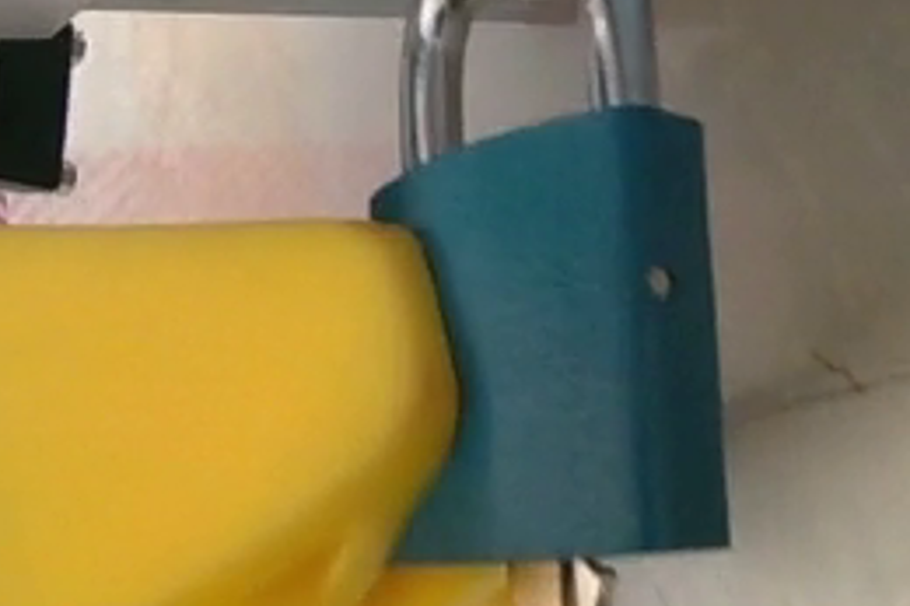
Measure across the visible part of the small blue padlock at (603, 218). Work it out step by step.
True size ~ 1.7 cm
Opposite edges: (416, 232), (705, 211)
Apparent size = sqrt((705 - 416)**2 + (232 - 211)**2) = 290 px
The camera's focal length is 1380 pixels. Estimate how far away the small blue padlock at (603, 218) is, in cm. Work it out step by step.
Distance = focal length * true size / apparent size = 1380 * 1.7 / 290 = 8.1 cm
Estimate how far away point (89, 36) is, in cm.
42.2
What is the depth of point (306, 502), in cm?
7.3
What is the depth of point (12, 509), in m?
0.07
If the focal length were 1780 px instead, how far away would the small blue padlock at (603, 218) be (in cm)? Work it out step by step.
Distance = focal length * true size / apparent size = 1780 * 1.7 / 290 = 10.4 cm
